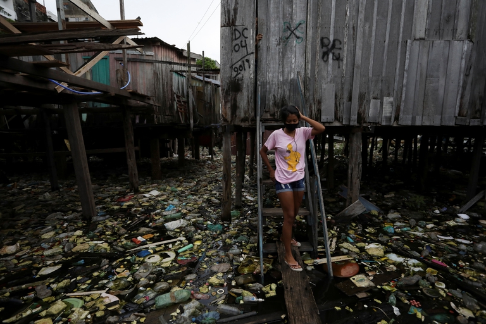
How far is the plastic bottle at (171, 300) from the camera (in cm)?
275.8
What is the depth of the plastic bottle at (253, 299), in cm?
277.1
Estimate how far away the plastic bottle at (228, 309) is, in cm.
261.3
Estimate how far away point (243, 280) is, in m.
3.112
